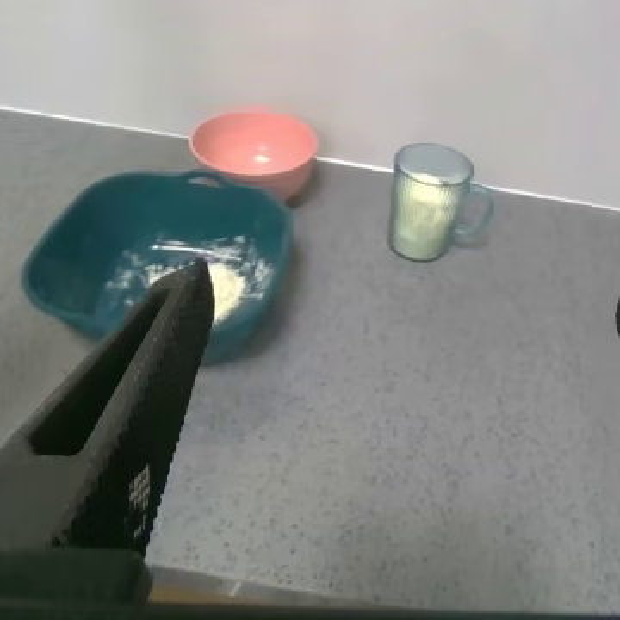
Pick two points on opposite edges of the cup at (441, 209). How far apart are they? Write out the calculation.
Physical size ≈ 12.6 cm
Opposite edges: (438, 257), (447, 147)
Size in the image = √((447 - 438)² + (257 - 147)²) = 110 px
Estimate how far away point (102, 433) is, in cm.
7.9
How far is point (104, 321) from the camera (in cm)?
53.0
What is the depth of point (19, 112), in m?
0.795
